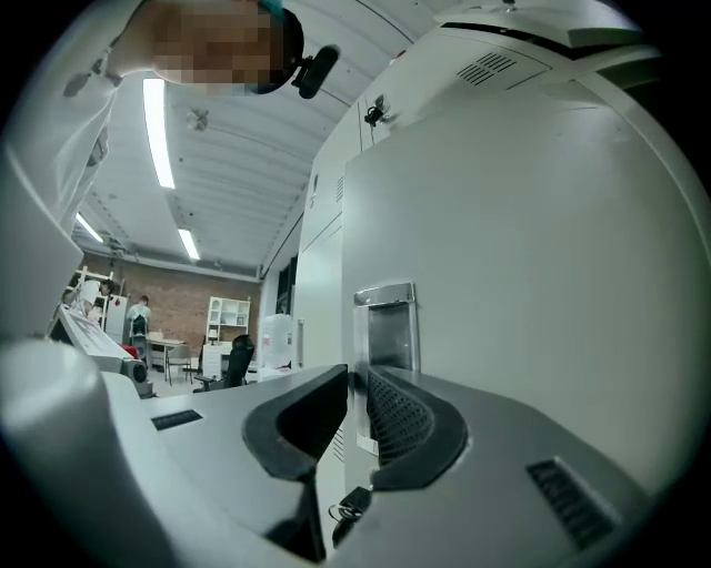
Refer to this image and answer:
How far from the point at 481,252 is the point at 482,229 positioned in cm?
1.5

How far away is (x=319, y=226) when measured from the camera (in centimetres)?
36.1

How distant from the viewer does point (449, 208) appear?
0.316ft

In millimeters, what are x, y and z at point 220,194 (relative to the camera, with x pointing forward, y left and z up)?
(1737, 1847, 1212)

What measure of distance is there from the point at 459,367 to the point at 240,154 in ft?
7.404

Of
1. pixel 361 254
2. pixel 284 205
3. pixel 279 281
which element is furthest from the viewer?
pixel 279 281

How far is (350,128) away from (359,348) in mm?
503

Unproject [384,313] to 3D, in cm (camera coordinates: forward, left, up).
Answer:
(10.6, -1.8, -1.9)

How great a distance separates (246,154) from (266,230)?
57.44 inches

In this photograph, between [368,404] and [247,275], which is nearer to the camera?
[368,404]

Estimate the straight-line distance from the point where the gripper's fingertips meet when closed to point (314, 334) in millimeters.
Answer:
203

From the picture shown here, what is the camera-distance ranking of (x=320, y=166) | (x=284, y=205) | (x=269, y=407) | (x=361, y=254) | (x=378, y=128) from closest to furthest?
(x=269, y=407) → (x=361, y=254) → (x=378, y=128) → (x=320, y=166) → (x=284, y=205)

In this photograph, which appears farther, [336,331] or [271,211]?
[271,211]

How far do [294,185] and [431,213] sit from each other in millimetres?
2226

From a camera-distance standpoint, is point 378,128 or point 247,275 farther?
point 247,275

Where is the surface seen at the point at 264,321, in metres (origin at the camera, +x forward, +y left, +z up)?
(1.343, 0.806, -0.323)

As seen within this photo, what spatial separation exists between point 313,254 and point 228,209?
2.682 m

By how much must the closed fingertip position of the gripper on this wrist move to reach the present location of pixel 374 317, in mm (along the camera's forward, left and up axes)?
(2, -18, 31)

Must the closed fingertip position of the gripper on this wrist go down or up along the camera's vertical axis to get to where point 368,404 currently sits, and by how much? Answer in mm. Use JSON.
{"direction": "down", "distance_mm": 22}

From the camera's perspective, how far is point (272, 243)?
3.066 meters

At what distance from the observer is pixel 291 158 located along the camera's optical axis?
145.2 cm

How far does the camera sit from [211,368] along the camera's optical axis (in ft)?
8.348

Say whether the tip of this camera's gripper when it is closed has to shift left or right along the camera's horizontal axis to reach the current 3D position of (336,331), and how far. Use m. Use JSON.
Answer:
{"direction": "left", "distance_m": 0.024}

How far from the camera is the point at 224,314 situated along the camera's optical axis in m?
3.321

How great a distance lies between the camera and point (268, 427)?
0.135 ft

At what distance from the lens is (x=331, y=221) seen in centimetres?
31.3

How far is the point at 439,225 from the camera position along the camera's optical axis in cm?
9.8
